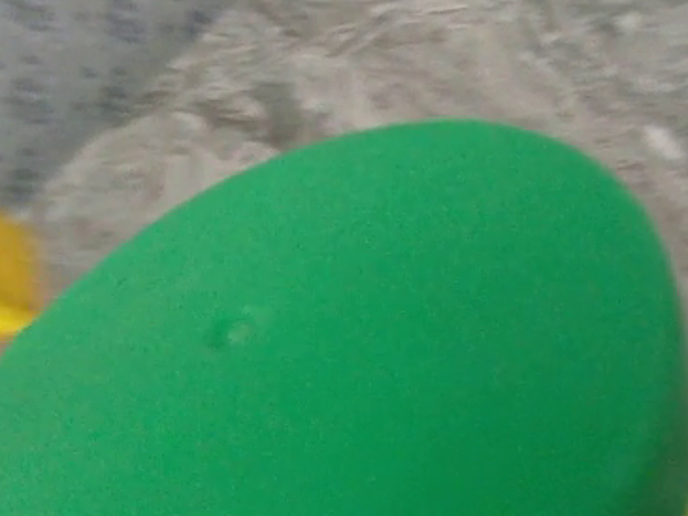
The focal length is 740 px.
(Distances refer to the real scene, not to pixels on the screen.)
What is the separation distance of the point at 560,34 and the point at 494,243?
0.485 m

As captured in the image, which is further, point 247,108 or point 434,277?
point 247,108

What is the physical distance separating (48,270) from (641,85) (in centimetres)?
44.9

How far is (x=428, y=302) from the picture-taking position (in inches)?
2.48

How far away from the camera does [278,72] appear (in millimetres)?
605

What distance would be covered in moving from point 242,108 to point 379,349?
55.6cm

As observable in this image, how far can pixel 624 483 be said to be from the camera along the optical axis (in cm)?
5.1

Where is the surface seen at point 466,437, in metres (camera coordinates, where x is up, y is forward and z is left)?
(-0.013, 0.055, -0.009)

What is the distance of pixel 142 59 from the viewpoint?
728 mm

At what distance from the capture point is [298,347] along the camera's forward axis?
6.3cm

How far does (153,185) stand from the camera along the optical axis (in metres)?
0.584

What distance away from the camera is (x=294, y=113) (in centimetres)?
56.7

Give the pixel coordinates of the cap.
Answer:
(302, 411)

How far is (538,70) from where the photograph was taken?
1.616ft

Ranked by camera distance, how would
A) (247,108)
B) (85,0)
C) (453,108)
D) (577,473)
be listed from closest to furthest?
1. (577,473)
2. (453,108)
3. (247,108)
4. (85,0)

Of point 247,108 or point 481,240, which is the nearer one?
point 481,240

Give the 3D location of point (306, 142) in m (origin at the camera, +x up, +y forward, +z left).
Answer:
(0.086, 0.543, 0.028)
